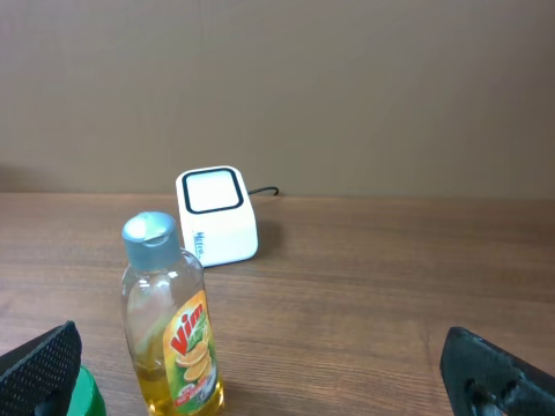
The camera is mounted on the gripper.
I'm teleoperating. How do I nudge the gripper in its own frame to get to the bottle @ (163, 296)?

left 6.0 cm, down 7.4 cm, forward 11.3 cm

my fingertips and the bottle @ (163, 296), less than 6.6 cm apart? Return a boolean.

false

